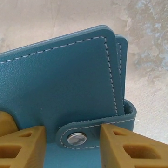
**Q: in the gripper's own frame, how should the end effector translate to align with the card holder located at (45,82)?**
11 mm left, then 34 mm up

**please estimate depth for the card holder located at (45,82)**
74 mm

